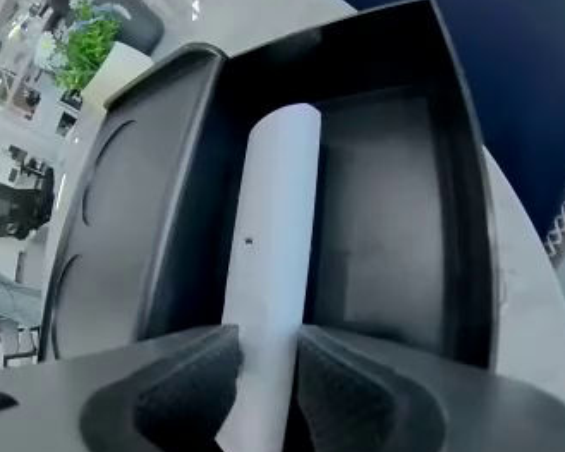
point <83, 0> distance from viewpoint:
247 millimeters.
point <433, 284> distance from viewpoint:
123 millimeters.
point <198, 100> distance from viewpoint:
131 millimeters.
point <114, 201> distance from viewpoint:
150 millimeters.
